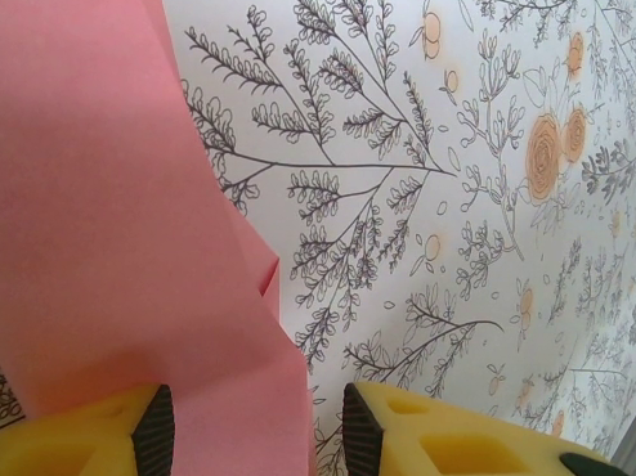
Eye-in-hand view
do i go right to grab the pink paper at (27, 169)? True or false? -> false
